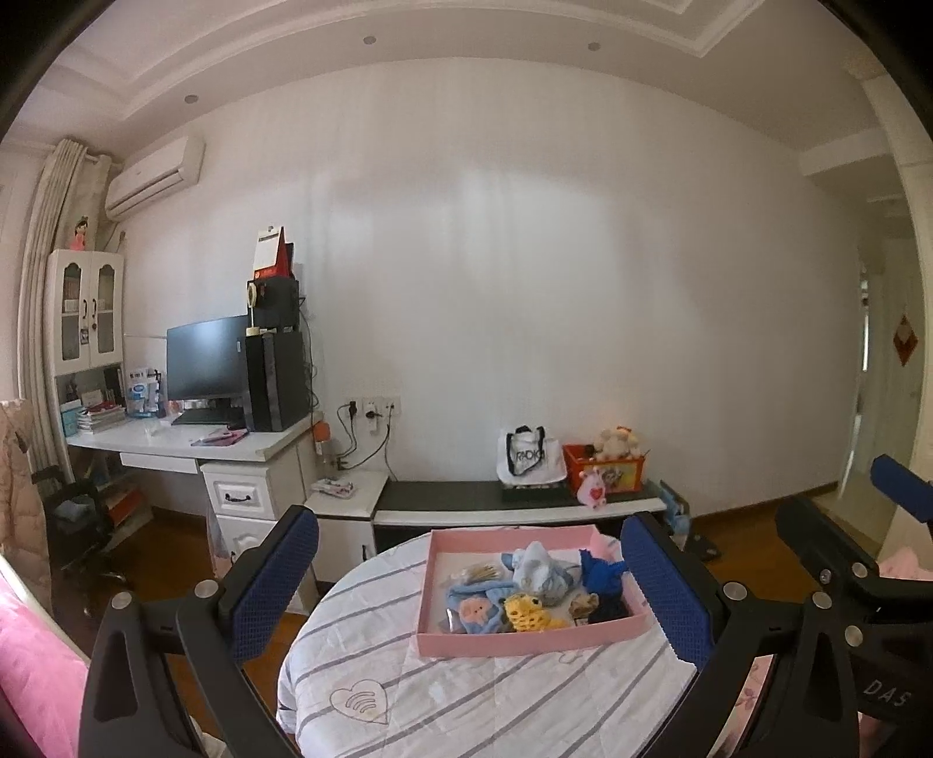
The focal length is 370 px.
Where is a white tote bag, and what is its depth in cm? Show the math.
Position in the image: (529, 456)
Edges: (497, 455), (562, 455)
Apparent size = 562 - 497 = 65 px
Actual size ≈ 28.3 cm
Depth = focal length · actual size / apparent size = 370 · 28.3 / 65 = 161.1 cm
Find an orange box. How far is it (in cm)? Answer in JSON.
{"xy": [620, 472], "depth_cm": 150.6}
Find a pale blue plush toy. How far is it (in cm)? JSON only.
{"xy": [542, 577], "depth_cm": 46.2}
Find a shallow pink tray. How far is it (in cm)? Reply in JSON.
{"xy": [558, 538], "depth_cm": 60.8}
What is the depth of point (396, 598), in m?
0.51
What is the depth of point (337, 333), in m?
1.53
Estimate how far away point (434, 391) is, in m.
1.58
